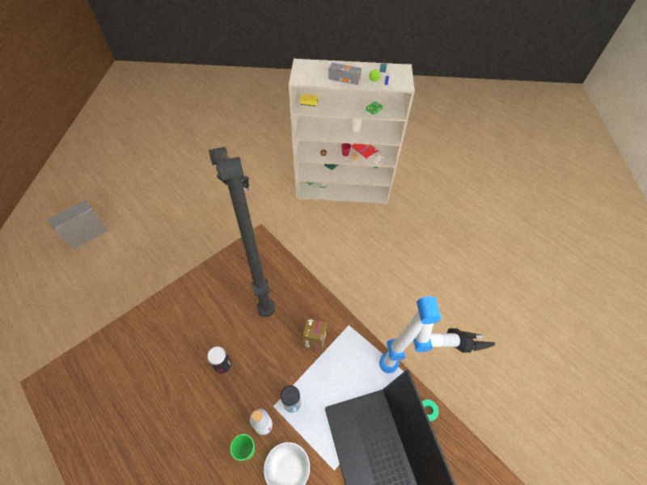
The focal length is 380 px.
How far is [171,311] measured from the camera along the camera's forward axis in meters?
1.57

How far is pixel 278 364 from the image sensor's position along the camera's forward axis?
4.768 feet

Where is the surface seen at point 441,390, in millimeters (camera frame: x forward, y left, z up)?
(2289, -708, -893)

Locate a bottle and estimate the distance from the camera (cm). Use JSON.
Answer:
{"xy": [261, 422], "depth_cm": 120.0}

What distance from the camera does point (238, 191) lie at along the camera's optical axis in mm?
1078

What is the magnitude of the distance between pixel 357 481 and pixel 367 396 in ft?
0.87

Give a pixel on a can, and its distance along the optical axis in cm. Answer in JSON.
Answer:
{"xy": [219, 360], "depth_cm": 133.7}

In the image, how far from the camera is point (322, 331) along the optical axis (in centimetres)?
139.4

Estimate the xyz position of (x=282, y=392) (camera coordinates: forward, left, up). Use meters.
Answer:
(1.277, 0.137, -0.504)

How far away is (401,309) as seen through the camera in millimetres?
2587

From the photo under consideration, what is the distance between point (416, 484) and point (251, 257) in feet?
2.99

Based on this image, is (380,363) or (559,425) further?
(559,425)

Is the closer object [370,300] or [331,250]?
[370,300]

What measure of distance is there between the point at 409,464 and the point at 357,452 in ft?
0.58

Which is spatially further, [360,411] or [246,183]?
[246,183]

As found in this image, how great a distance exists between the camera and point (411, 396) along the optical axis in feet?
4.02

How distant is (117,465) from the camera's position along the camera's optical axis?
1258 mm

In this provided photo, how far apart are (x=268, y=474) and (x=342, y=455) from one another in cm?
24.7

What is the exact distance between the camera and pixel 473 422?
7.193 ft

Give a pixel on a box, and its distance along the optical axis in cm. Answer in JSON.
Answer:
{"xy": [314, 335], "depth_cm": 138.7}
